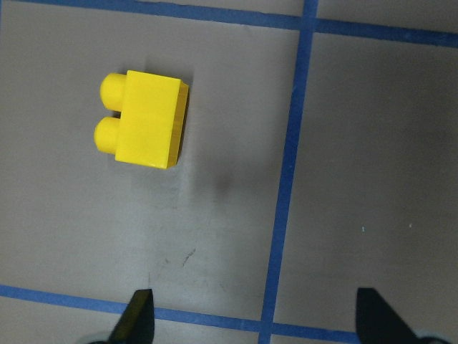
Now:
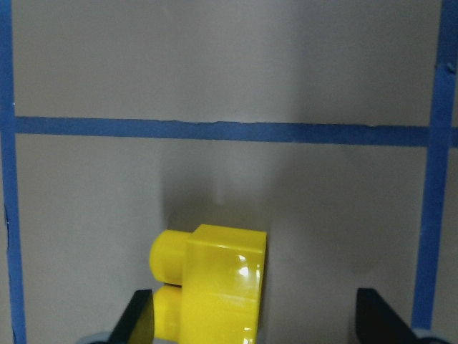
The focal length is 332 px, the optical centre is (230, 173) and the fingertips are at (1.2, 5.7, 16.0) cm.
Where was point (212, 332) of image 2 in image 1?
[139, 140]
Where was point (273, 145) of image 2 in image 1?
[197, 22]
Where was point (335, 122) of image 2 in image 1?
[241, 8]
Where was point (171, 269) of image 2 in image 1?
[114, 98]
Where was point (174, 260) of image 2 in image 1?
[116, 93]
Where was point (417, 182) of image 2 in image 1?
[292, 54]
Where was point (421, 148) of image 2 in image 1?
[295, 31]
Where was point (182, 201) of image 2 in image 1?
[127, 58]
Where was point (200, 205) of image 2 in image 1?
[141, 60]
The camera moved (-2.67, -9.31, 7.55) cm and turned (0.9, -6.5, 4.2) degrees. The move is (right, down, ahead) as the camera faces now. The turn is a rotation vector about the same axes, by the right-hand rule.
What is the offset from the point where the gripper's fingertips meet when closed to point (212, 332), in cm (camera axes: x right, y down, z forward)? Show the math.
Same point in image 1: (139, 140)
Lens distortion: small
Corrected for the turn = (139, 140) rotated by (-0.9, 6.5, -4.2) degrees = (177, 151)
Shift in y = 151 - 332 = -181 px
Pixels from centre = 151 - 173 = -22 px
Depth = (focal length · move down - pixels from centre · move ahead) / shift = (332 · (-9.31) - (-22) · 7.55) / (-181) = (-3090.92 - (-166.1)) / (-181) = -2924.82 / (-181) = 16.2 cm
Right of the camera = (x - centre x) · depth / focal length = (212 - 230) · 16.2 / 332 = -0.9 cm
Down from the camera = (y - centre y) · depth / focal length = (332 - 173) · 16.2 / 332 = 7.8 cm
From the fingertips = (right, down, depth) - fingertips = (-0.9, 7.8, 16.2) - (1.2, 5.7, 16.0) = (-2.1, 2.1, 0.2) cm
Between the fingers? no
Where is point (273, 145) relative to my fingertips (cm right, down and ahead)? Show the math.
Same point in image 1: (197, 22)
Lens distortion: small
Corrected for the turn = (197, 22) rotated by (-0.9, 6.5, -4.2) degrees = (224, 31)
Shift in y = 31 - 145 = -114 px
Pixels from centre = 31 - 173 = -142 px
Depth = (focal length · move down - pixels from centre · move ahead) / shift = (332 · (-9.31) - (-142) · 7.55) / (-114) = (-3090.92 - (-1072.1)) / (-114) = -2018.82 / (-114) = 17.7 cm
Right of the camera = (x - centre x) · depth / focal length = (273 - 230) · 17.7 / 332 = 2.3 cm
Down from the camera = (y - centre y) · depth / focal length = (145 - 173) · 17.7 / 332 = -1.5 cm
From the fingertips = (right, down, depth) - fingertips = (2.3, -1.5, 17.7) - (1.2, 5.7, 16.0) = (1.1, -7.2, 1.7) cm
Between the fingers? no
